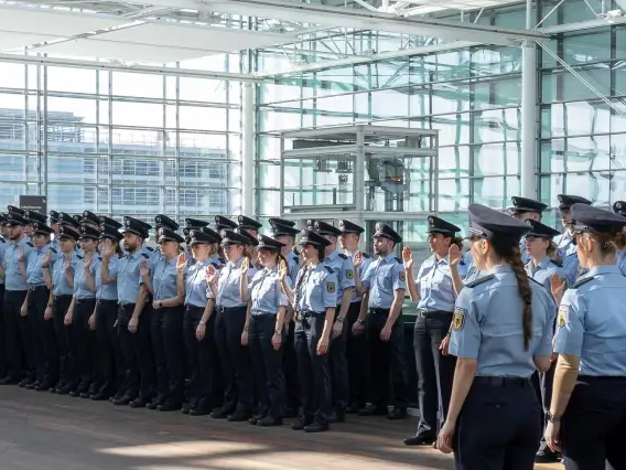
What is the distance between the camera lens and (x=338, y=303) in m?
10.4

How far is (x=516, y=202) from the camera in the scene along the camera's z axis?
31.6 ft

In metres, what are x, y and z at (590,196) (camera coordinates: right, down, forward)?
(4.43, -0.60, 22.35)

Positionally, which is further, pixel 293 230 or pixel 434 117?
pixel 434 117

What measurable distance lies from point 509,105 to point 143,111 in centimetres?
753

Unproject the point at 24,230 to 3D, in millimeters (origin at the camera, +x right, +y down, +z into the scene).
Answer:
(-2822, -48, 13440)

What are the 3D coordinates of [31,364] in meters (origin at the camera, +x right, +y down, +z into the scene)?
(-2.75, 1.27, 13.37)

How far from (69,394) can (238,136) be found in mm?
16661

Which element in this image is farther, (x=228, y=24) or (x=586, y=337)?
(x=228, y=24)

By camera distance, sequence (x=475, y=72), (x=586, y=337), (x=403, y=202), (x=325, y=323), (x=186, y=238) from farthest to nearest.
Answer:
1. (x=475, y=72)
2. (x=403, y=202)
3. (x=186, y=238)
4. (x=325, y=323)
5. (x=586, y=337)

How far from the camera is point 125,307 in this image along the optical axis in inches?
465

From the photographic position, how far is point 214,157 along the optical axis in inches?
1117

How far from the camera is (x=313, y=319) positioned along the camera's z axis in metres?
10.3

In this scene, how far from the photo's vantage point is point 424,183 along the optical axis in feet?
82.2

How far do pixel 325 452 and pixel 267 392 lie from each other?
1.89 metres

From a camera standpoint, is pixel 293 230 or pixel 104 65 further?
pixel 104 65

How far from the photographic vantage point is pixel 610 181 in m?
22.1

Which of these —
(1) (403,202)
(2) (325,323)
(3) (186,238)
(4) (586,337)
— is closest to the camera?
(4) (586,337)

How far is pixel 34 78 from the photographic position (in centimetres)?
2573

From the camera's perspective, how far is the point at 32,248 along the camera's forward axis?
13039mm

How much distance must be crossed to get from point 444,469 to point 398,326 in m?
2.52

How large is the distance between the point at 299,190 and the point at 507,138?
19.5 feet

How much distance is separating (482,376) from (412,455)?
14.7 feet
